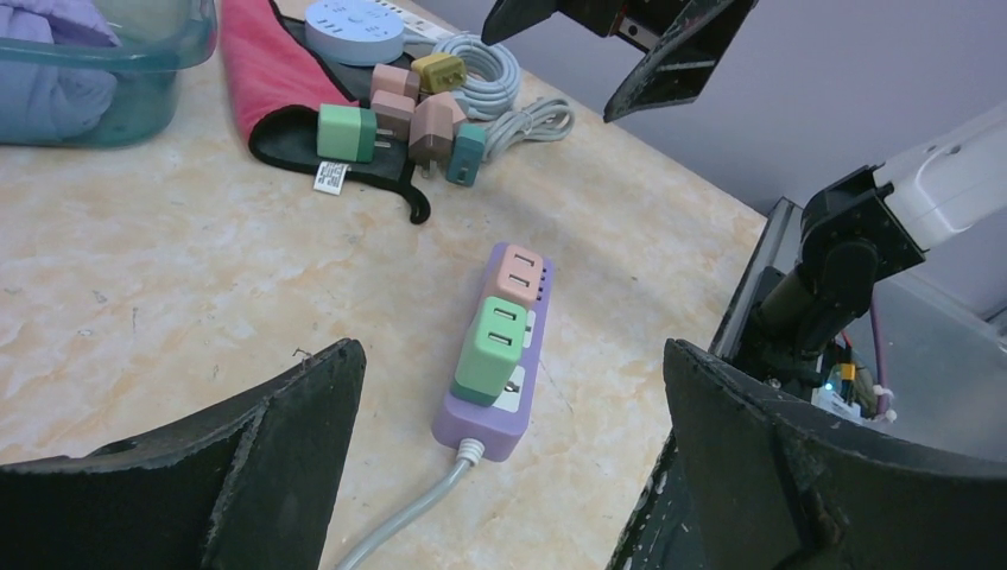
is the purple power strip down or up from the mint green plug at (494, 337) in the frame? Down.
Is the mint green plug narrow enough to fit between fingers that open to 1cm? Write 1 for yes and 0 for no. 0
